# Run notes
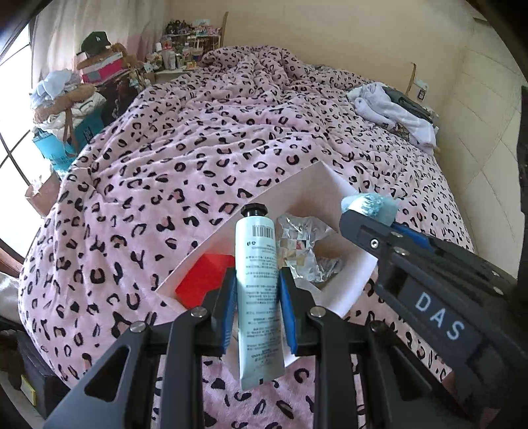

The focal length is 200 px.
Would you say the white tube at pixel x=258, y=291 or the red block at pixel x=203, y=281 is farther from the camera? red block
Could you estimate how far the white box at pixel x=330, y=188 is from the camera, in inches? 8.4
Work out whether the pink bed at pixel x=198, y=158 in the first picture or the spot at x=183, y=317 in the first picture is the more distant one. pink bed at pixel x=198, y=158 in the first picture
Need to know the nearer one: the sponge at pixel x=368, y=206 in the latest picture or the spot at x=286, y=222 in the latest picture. sponge at pixel x=368, y=206 in the latest picture
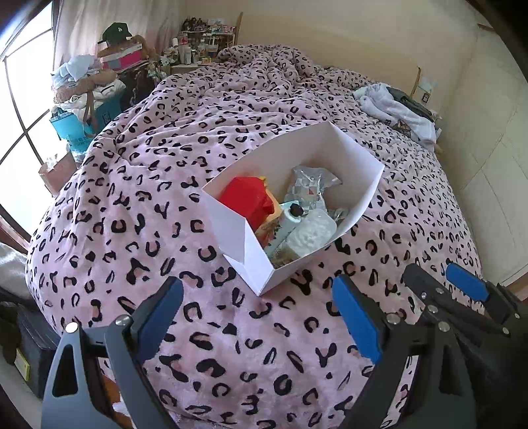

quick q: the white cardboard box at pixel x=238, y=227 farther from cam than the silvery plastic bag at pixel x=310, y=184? No
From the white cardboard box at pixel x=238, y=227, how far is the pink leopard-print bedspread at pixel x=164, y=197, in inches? 9.9
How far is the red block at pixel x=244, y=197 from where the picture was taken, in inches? 8.1
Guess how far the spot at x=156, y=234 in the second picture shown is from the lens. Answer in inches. 13.6
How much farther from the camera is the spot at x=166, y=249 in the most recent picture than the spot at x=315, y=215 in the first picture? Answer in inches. 3.3
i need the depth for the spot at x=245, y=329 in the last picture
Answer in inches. 11.2
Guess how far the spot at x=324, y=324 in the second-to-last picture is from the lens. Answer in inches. 2.8
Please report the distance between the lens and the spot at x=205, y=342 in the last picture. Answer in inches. 10.2
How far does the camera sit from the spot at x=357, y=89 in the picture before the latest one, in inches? 33.8
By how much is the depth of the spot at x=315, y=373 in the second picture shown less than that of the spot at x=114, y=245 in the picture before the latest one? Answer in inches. 2.6
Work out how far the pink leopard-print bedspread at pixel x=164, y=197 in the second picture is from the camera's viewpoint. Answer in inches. 14.9
